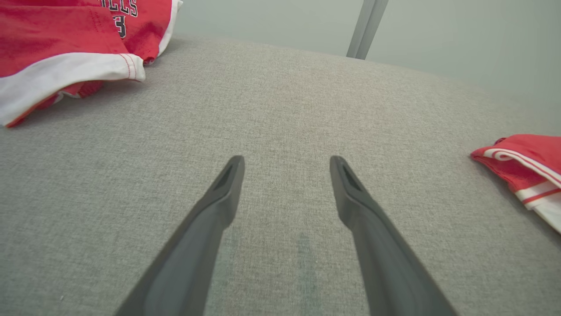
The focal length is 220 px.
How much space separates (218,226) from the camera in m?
0.074

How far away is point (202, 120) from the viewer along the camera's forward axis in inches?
8.02

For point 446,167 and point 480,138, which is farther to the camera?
point 480,138

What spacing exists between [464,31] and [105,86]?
0.912 m

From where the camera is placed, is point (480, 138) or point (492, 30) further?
point (492, 30)

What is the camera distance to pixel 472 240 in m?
0.156

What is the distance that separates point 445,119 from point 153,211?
12.79 inches

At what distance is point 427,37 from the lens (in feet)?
2.135

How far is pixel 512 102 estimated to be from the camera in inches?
13.85

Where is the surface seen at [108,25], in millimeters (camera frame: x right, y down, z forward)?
(-185, -135, 220)

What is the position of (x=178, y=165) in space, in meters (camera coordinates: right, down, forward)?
(-0.080, 0.011, 0.168)

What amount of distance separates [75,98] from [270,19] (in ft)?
1.882

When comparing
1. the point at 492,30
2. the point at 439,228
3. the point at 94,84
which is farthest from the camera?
the point at 492,30

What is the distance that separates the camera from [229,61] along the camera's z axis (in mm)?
299

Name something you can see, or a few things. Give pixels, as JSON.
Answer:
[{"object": "folded garment", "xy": [526, 164]}]

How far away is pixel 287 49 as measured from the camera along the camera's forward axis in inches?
14.82

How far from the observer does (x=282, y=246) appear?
0.458 feet

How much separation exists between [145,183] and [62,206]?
0.053 m
